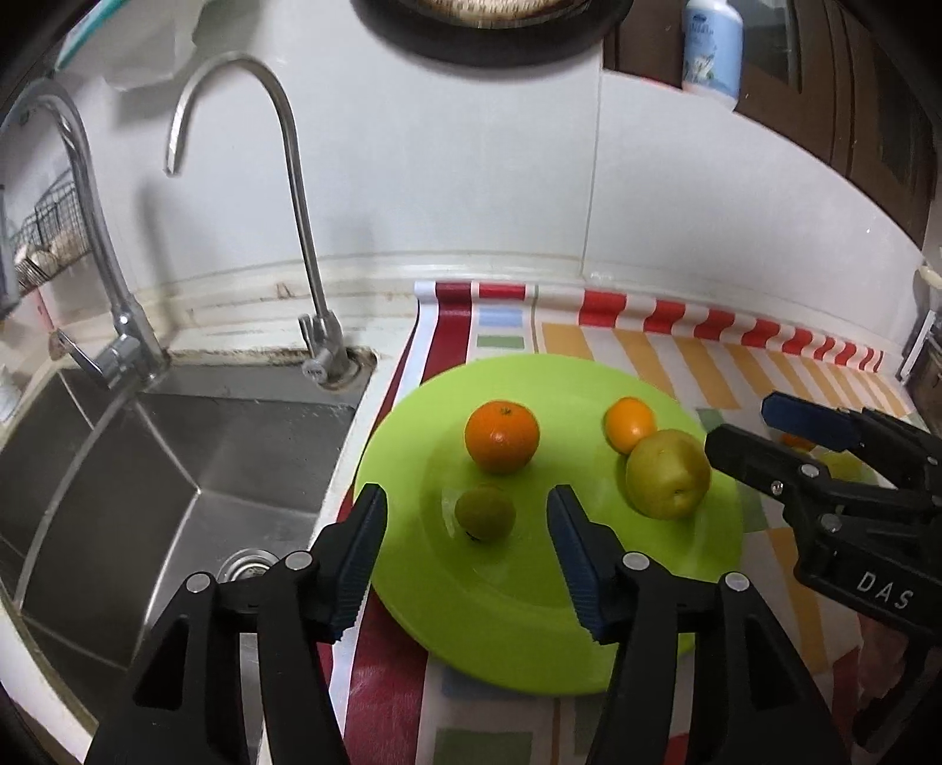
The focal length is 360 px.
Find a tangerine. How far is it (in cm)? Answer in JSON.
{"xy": [501, 431], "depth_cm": 18.9}
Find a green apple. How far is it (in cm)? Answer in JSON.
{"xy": [669, 471], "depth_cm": 15.6}
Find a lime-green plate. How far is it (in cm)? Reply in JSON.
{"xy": [492, 609], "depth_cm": 14.1}
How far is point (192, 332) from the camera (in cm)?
36.0
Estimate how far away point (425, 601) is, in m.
0.139
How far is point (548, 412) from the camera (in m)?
0.240
